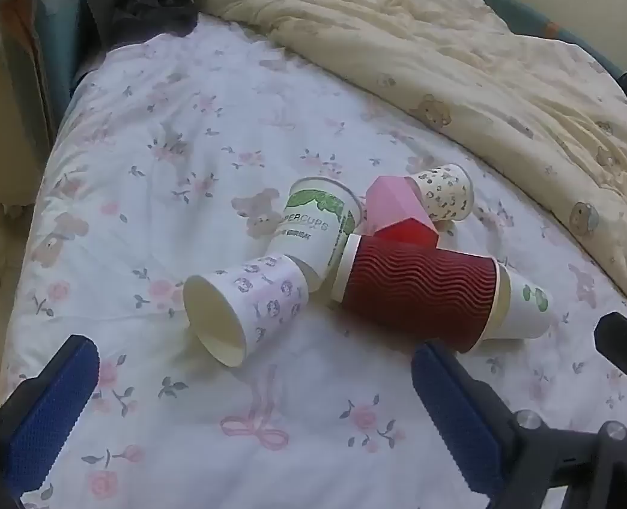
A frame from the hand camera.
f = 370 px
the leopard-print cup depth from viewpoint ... 15 inches
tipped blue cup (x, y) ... not in this picture
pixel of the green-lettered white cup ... (318, 222)
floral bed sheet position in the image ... (204, 450)
